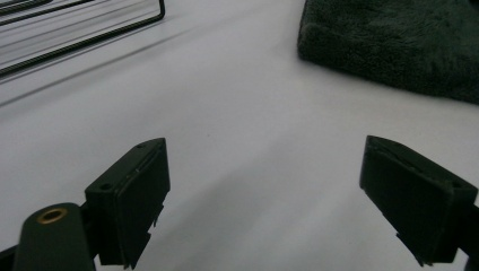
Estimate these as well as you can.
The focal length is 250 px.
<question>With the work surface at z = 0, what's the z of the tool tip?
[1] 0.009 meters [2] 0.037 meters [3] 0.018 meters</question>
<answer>[2] 0.037 meters</answer>
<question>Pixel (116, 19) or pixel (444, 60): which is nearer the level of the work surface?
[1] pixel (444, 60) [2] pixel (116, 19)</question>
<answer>[2] pixel (116, 19)</answer>
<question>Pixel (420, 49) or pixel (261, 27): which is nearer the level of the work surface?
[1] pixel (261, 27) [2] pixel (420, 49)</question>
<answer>[1] pixel (261, 27)</answer>
